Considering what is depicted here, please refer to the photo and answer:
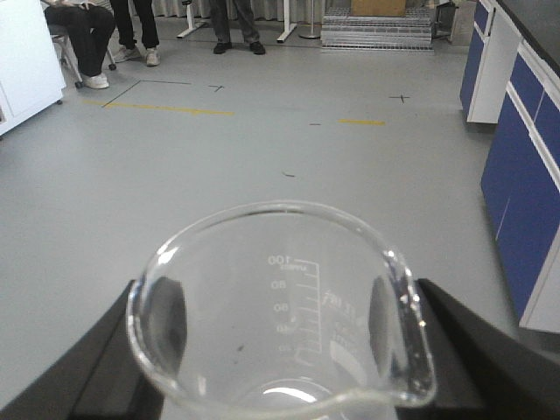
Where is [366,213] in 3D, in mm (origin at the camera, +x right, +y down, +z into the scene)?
(379, 82, 1876)

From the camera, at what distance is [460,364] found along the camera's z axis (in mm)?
87

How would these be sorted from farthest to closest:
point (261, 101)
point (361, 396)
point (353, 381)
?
point (261, 101) → point (353, 381) → point (361, 396)

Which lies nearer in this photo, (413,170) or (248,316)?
(248,316)

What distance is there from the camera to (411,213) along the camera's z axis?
6.161 feet

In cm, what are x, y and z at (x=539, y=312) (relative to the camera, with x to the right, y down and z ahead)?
(72.3, 32.7, 120.8)

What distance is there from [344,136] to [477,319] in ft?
8.052

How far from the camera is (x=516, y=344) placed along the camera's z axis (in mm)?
85

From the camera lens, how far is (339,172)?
217.4 cm

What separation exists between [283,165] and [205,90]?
1.257m

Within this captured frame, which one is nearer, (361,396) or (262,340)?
(361,396)

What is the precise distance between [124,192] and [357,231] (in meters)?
2.095

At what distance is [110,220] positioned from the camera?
6.199 ft

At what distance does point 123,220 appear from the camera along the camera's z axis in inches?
74.29

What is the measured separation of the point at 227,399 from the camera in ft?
0.373

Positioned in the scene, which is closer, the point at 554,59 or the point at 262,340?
the point at 262,340

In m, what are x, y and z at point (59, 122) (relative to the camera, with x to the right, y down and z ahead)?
(-1.396, -0.459, 2.774)

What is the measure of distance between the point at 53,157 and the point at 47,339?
4.278 ft

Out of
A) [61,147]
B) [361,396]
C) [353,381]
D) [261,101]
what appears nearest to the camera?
[361,396]

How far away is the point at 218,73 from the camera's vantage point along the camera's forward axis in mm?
3491

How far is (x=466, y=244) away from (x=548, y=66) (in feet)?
2.418

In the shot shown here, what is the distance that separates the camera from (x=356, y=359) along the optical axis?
0.421 feet

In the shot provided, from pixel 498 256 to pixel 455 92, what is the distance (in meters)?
1.723
